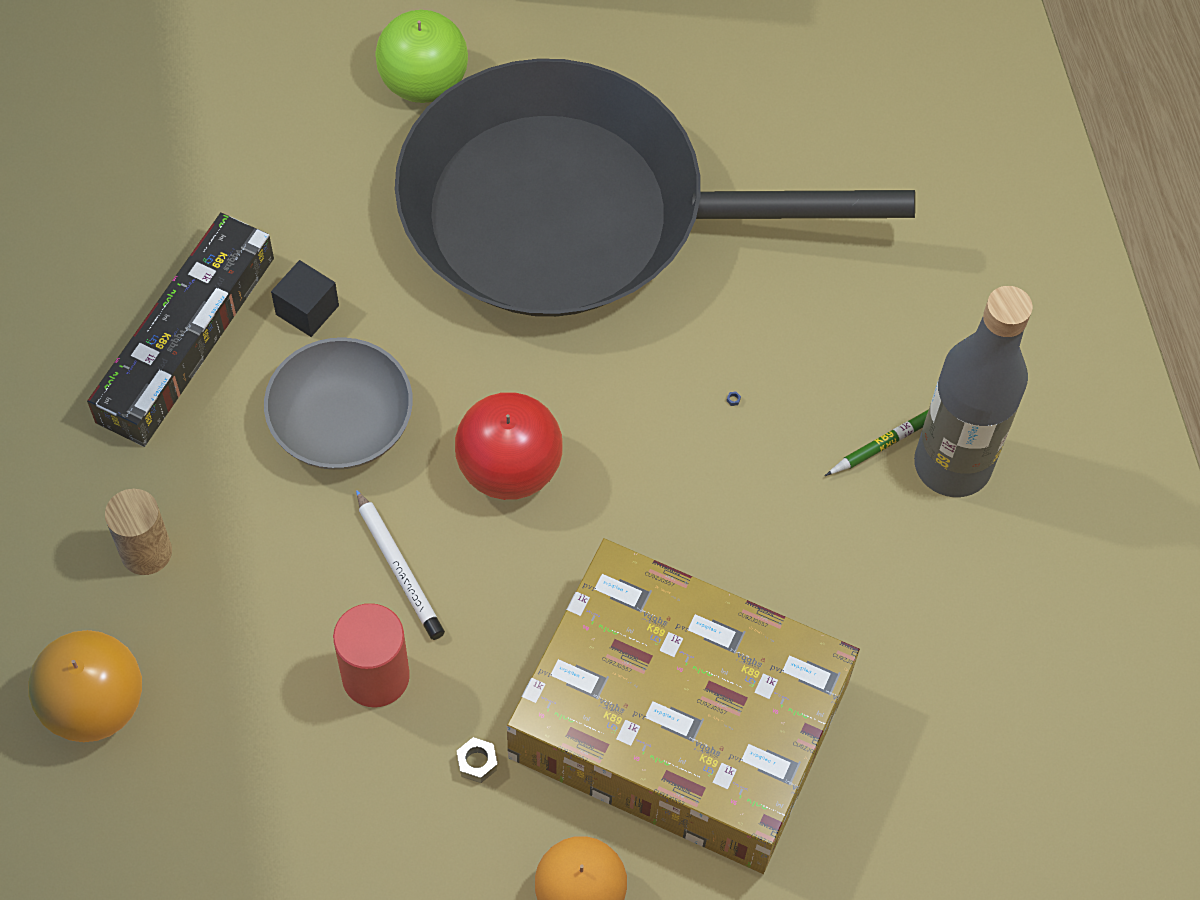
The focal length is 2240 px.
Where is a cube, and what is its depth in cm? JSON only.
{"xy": [305, 298], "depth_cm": 171.4}
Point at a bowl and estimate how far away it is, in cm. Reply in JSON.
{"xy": [338, 403], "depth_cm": 170.8}
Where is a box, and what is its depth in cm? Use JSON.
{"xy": [681, 704], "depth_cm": 153.5}
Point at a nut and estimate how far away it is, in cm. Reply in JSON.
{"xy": [477, 748], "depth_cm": 157.9}
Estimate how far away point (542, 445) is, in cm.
162.8
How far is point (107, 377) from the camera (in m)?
1.676
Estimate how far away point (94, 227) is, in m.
1.781
